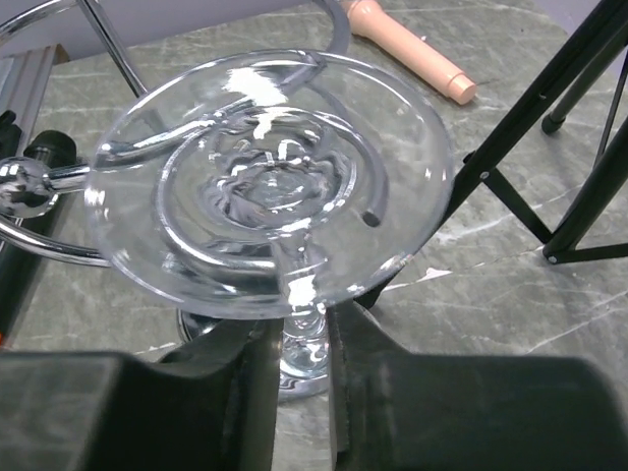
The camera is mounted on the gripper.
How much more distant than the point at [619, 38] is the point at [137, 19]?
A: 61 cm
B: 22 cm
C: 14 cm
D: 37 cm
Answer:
D
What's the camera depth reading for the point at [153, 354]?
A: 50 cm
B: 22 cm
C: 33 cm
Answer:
C
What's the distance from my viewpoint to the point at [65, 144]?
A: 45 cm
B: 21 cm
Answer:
A
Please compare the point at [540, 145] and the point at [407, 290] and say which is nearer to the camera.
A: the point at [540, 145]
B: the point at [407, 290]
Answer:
B
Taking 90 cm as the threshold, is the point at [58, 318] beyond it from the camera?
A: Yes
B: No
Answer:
B
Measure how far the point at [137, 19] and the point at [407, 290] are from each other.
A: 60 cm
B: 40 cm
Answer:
A
